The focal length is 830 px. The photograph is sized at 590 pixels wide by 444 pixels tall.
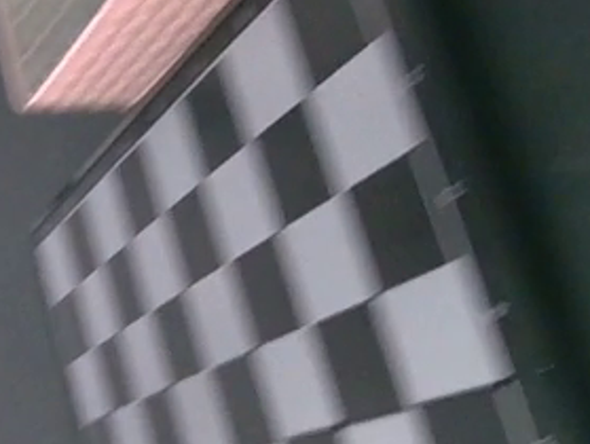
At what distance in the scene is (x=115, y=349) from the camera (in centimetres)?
36.5

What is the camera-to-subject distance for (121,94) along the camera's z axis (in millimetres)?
343

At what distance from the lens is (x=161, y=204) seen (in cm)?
32.0

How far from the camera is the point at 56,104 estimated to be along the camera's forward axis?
13.12 inches

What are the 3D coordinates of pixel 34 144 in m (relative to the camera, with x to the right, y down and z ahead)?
(-0.145, -0.043, 0.451)

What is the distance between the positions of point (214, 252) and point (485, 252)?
0.116 metres

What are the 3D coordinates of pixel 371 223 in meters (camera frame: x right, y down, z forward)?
(0.021, 0.001, 0.235)

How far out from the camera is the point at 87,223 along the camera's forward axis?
373mm

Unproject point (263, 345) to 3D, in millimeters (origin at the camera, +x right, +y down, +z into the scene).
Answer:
(-11, 42, 278)

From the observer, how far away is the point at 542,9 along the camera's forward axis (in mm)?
208

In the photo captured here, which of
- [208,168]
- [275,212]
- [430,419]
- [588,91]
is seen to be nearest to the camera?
[588,91]

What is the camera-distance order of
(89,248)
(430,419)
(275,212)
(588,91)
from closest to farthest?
(588,91) → (430,419) → (275,212) → (89,248)

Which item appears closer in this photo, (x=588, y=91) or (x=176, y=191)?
(x=588, y=91)

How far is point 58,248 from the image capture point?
40.3cm

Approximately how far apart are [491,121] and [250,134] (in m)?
0.085

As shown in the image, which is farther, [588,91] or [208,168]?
[208,168]

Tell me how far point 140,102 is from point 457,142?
0.180m

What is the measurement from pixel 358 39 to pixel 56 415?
327 millimetres

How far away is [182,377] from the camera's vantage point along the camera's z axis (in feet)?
1.049

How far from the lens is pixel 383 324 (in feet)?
0.770

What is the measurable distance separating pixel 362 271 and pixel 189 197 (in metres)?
0.090

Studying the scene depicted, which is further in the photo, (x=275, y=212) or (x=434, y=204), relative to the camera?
(x=275, y=212)

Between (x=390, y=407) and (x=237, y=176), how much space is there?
0.093m
